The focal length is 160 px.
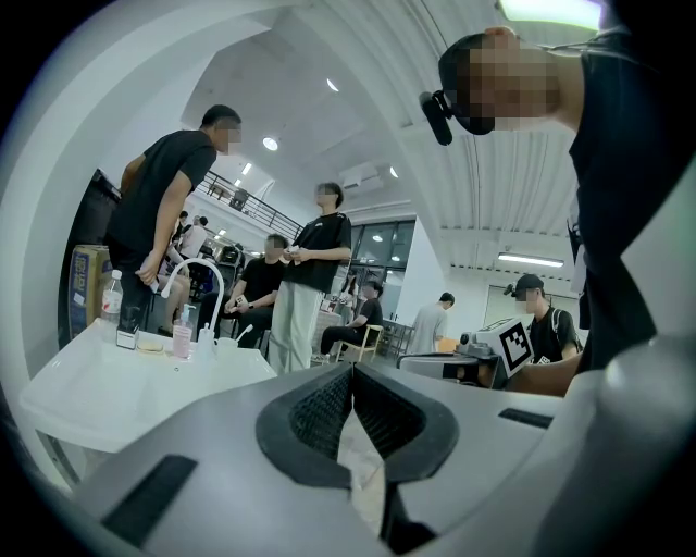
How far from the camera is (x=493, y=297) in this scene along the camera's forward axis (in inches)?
127.66

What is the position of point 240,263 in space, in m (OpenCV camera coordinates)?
(-1.702, -0.237, 2.332)

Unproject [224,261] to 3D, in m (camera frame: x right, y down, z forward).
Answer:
(-1.858, -0.258, 2.125)

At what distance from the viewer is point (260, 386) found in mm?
65

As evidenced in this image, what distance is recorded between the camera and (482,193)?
61.76 inches

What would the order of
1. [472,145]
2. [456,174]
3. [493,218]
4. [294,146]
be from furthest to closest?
[294,146]
[493,218]
[456,174]
[472,145]

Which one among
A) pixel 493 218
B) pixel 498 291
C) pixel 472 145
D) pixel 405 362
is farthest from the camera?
pixel 498 291

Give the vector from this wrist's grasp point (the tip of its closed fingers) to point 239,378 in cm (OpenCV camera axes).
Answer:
(-39.2, 29.9, 35.8)

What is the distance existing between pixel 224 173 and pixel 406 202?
6.626 meters

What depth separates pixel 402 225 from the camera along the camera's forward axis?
5.606 meters

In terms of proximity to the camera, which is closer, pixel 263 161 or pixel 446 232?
pixel 446 232

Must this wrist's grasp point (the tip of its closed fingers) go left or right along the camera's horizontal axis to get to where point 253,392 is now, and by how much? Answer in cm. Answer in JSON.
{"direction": "left", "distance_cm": 5.1}

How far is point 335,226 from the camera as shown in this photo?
1191mm

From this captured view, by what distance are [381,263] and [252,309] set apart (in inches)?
192.42

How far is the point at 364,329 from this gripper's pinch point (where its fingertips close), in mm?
1879

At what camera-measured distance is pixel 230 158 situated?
4443 mm

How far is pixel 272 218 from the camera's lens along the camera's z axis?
19.285 feet

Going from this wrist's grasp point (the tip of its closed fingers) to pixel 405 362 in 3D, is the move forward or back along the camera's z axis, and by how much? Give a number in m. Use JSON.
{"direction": "forward", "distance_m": 0.091}

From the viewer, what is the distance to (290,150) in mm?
4617

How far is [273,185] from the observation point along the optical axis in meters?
5.763

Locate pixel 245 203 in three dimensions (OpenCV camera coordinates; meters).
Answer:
(-3.822, -2.778, 5.210)

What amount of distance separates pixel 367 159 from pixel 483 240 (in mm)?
4143

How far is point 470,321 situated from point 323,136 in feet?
20.977

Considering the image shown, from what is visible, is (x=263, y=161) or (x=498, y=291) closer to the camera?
(x=498, y=291)

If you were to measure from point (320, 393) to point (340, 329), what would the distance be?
199.0 centimetres

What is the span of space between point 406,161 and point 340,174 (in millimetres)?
4365

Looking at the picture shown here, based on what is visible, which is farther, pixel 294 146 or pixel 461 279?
pixel 294 146
